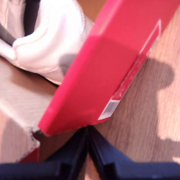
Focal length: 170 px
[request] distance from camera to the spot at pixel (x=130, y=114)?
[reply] 6.7 in
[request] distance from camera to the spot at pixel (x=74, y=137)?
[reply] 4.2 in
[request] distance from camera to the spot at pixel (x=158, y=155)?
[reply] 6.2 in
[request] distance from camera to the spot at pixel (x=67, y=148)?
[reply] 3.6 in
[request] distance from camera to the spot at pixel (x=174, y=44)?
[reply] 6.3 in
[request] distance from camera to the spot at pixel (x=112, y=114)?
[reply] 7.0 in
